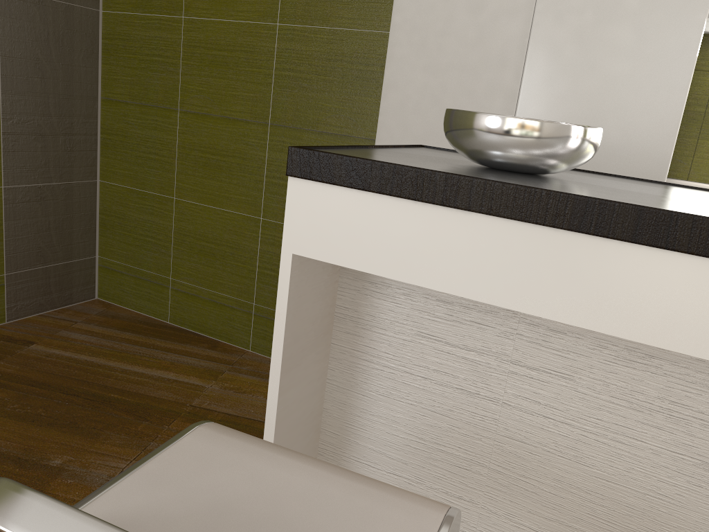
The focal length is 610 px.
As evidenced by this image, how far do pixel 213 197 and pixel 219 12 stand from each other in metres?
0.82

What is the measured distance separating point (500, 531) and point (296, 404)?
0.50 metres

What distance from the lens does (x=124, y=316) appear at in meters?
3.20

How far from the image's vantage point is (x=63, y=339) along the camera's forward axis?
112 inches

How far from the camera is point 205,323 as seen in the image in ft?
10.1

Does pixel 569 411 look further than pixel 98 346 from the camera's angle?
No

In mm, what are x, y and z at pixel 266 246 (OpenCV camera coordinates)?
(-402, -91, 2820)

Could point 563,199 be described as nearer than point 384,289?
Yes

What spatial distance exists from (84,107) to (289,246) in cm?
239

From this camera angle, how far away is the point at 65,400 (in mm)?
2339

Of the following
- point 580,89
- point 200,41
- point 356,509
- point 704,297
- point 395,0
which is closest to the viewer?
point 356,509

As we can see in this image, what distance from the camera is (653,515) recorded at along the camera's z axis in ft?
3.71

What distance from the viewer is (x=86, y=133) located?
122 inches

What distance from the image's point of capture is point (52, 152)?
2958 mm

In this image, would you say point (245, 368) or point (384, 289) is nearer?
point (384, 289)

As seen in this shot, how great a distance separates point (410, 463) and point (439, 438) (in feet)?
0.32

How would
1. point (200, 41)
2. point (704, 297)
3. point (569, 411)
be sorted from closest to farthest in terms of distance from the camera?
point (704, 297) → point (569, 411) → point (200, 41)

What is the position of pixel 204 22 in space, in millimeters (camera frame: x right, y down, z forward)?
(-673, -1093, 2759)

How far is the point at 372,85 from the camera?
8.03 ft

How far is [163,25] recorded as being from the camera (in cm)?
287

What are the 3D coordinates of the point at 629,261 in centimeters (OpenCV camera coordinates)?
(40, -1, 88)

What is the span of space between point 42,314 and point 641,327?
297 cm

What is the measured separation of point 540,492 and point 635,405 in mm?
265
